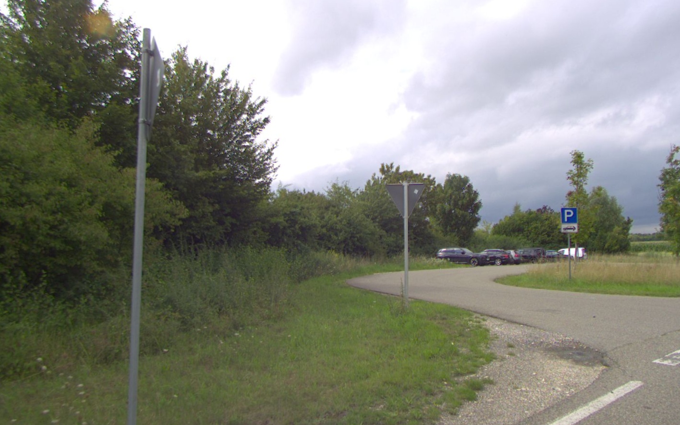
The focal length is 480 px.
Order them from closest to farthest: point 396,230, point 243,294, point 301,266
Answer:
point 243,294 < point 301,266 < point 396,230

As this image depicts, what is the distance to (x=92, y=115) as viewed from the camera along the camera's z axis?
29.1 feet

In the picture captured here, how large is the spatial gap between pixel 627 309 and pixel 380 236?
3182 cm

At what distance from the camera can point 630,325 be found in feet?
27.5

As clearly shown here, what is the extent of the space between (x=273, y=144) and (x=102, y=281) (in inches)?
390

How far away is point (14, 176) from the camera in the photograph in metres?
6.22

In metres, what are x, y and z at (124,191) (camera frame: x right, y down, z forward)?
(-3.86, -0.35, 8.39)

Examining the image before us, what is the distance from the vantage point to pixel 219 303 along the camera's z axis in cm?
875

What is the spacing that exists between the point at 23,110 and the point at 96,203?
284 cm

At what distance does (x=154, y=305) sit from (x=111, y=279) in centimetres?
101

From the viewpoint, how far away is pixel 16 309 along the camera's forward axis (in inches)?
254

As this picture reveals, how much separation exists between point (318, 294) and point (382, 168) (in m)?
36.3

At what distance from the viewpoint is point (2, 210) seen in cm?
610

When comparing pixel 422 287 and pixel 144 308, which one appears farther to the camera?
pixel 422 287

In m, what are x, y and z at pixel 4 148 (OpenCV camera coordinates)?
(-4.55, -0.84, 6.28)

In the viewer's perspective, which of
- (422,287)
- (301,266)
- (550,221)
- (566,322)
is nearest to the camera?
(566,322)

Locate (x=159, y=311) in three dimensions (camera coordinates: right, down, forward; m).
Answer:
(-2.85, 1.51, 7.34)

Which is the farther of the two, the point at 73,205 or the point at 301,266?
the point at 301,266

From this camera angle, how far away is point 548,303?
1155 cm

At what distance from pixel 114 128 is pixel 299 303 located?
22.2 feet

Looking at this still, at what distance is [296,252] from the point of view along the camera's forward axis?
77.0 feet

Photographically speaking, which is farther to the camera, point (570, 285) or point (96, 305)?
point (570, 285)

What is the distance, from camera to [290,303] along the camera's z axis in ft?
38.4
